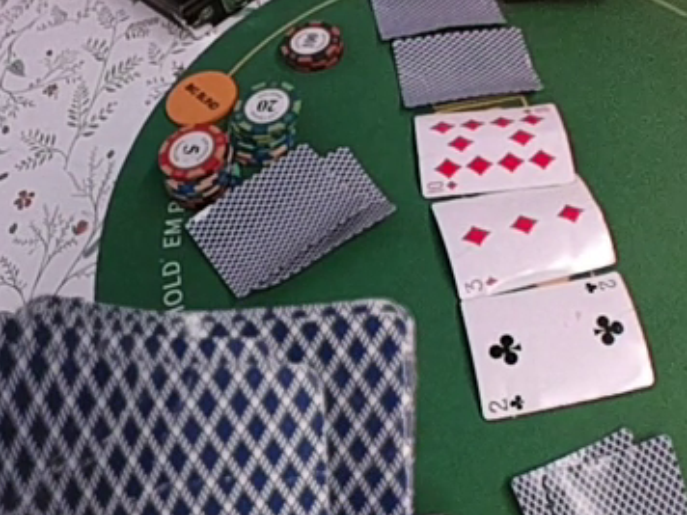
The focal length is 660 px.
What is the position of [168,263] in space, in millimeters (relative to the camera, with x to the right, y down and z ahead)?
(-98, 3, 360)

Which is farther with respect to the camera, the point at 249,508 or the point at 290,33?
the point at 290,33

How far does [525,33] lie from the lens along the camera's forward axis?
407 millimetres

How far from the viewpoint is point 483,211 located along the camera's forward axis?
0.339 metres

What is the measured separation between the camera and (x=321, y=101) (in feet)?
1.324

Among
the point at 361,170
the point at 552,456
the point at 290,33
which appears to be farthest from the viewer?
the point at 290,33

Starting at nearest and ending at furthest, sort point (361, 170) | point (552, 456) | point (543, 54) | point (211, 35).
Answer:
point (552, 456) < point (361, 170) < point (543, 54) < point (211, 35)

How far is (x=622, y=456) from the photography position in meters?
0.267

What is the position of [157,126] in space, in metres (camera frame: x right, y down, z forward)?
(-0.121, -0.088, 0.417)

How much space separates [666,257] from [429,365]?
13.7 cm

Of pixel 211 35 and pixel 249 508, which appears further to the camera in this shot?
pixel 211 35

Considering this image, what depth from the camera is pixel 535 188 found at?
34.4cm

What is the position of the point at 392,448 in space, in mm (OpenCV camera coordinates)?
(6, 23, 78)

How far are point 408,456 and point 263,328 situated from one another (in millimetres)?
24

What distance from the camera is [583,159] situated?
0.351 metres

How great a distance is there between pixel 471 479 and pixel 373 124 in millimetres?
211

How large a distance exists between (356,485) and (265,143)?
0.309 meters

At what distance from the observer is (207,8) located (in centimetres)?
44.5

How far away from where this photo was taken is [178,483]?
6.1 cm

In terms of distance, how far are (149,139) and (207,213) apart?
88 mm

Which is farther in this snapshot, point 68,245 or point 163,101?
point 163,101

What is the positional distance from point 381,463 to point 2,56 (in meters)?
0.559

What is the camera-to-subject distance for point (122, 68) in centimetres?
45.8
